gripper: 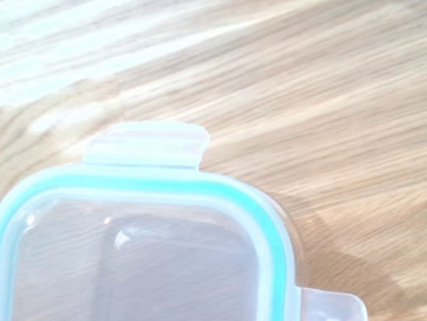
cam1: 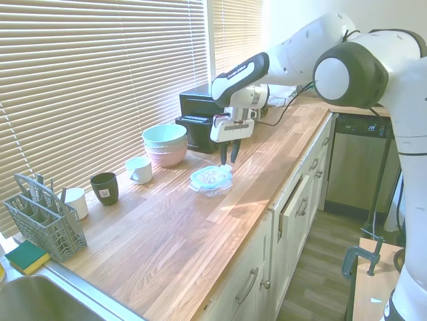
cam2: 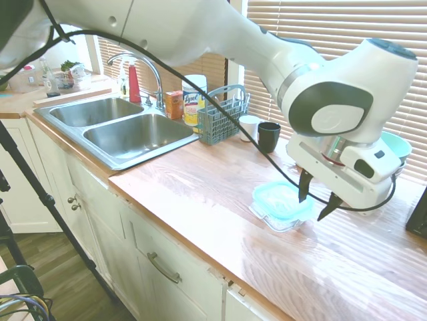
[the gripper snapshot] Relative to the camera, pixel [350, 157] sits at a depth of 23.6 cm.
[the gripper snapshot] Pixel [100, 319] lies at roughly 25.8 cm from the camera.
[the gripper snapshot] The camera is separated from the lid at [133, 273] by 25.6 cm.
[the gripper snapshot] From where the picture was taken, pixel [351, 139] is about 23.7 cm away.
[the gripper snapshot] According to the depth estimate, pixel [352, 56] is 24.0 cm from the camera.
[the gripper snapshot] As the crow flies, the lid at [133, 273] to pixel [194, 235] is 3.8 cm.
